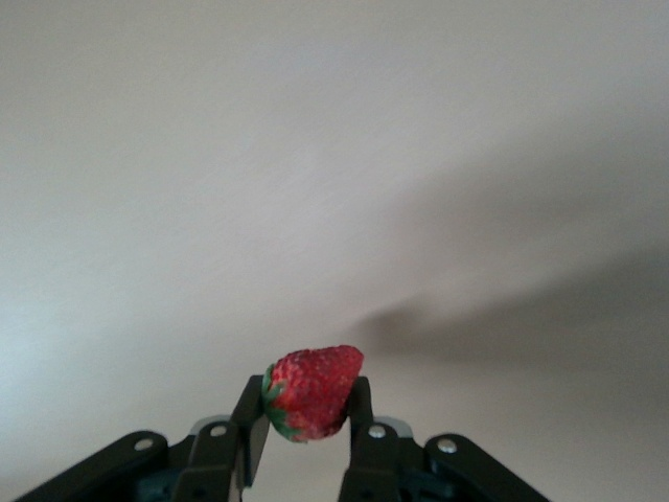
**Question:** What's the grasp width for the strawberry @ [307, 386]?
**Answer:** Roughly 3.0 cm.

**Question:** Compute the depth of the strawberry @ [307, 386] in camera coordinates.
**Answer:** Roughly 13.6 cm.

